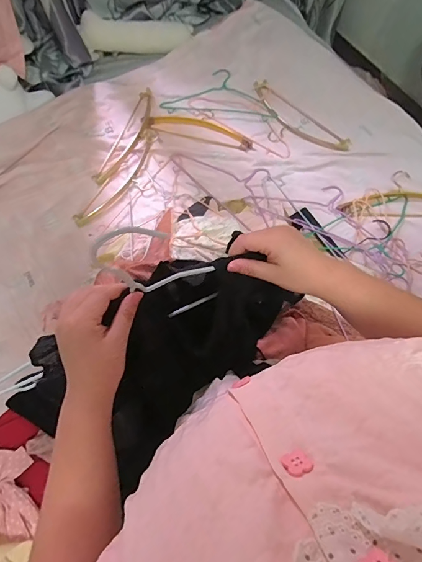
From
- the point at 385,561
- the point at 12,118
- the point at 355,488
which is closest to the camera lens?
the point at 385,561

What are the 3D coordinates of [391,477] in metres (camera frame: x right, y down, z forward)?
(0.092, 0.101, 0.187)

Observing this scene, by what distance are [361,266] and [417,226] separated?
0.187 meters

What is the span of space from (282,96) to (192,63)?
0.330 m

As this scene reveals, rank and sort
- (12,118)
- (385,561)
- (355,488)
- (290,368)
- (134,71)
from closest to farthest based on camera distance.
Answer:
(385,561)
(355,488)
(290,368)
(12,118)
(134,71)

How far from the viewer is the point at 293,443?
0.719 feet

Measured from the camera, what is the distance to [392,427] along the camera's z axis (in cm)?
20.9

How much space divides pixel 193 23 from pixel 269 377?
4.457ft

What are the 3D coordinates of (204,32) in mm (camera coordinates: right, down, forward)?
(-22, -853, 1249)

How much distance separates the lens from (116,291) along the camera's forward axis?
1.159 ft

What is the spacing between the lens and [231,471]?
21.3cm

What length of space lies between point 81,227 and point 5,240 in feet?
0.712

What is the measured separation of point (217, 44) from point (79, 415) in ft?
4.287

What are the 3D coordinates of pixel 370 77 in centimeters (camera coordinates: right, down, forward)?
(70.4, -89.8, 160.9)

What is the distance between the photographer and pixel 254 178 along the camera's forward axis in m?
1.051

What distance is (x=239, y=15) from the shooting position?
1.256m

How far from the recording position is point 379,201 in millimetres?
1006

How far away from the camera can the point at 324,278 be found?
39.0cm

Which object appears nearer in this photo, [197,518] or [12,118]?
[197,518]

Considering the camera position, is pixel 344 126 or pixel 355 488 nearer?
pixel 355 488

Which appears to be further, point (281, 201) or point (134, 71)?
point (134, 71)

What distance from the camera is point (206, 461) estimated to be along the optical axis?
0.224 metres

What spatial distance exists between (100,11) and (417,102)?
4.142ft
